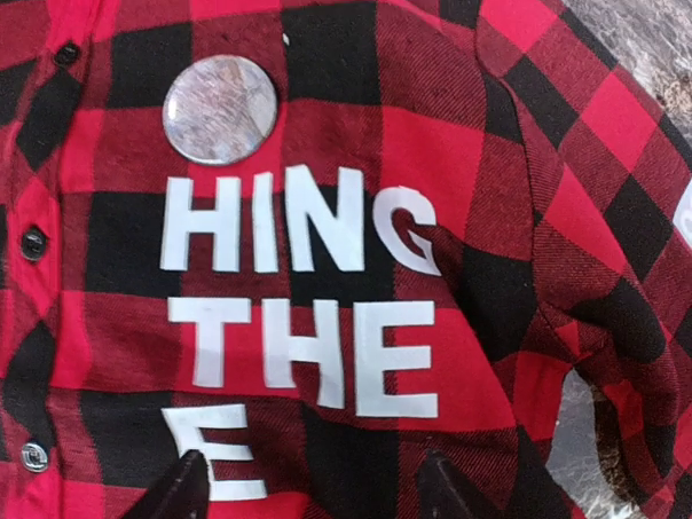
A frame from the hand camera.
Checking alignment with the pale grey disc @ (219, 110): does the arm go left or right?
left
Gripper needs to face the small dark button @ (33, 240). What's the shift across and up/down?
left by 110mm and up by 44mm
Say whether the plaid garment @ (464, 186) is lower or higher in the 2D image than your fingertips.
higher
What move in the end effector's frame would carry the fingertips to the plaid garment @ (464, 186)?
right by 47mm, up by 62mm and forward by 54mm
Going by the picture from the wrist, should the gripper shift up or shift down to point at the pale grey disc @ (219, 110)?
up
